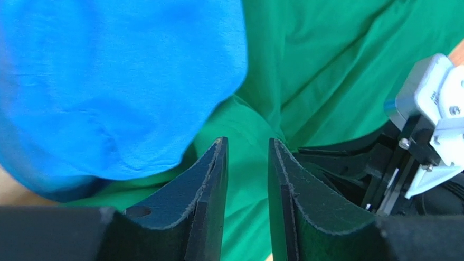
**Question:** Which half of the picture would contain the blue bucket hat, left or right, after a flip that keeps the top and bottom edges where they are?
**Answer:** right

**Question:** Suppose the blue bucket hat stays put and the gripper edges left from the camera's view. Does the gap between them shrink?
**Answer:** yes

